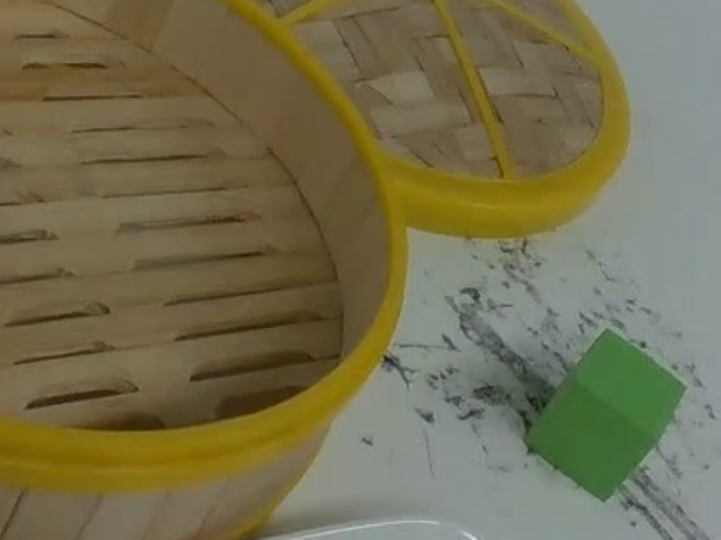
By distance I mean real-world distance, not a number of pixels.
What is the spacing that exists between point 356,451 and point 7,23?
0.581ft

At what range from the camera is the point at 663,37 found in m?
0.767

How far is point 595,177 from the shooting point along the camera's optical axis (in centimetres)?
61.9

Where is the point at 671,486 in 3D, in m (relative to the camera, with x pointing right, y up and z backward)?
(0.106, -0.074, -0.541)

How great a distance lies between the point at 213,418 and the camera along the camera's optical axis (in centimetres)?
43.2

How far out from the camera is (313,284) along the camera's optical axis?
0.485 m

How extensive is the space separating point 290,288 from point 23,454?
0.137 meters

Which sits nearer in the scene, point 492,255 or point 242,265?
point 242,265

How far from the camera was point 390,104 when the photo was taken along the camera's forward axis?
58.4 cm

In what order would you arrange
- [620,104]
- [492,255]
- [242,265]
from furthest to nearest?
[620,104]
[492,255]
[242,265]

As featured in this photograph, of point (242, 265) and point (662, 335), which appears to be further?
point (662, 335)

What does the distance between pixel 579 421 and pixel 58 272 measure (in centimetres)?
17.5

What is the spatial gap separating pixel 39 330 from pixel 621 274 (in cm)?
26.7

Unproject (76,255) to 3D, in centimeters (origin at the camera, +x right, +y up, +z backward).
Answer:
(-8.1, 0.4, -45.2)

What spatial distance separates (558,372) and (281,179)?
0.405 feet

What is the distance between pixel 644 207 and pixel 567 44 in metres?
0.078

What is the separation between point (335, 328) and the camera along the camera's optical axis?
1.556 feet

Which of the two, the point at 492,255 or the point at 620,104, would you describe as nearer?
the point at 492,255

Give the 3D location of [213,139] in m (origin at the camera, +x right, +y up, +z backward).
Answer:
(-0.048, 0.042, -0.513)

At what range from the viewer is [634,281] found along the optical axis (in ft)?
2.019

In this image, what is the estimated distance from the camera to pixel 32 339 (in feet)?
1.386

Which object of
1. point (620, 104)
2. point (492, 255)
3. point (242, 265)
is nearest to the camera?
point (242, 265)

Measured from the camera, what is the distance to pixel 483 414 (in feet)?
1.724
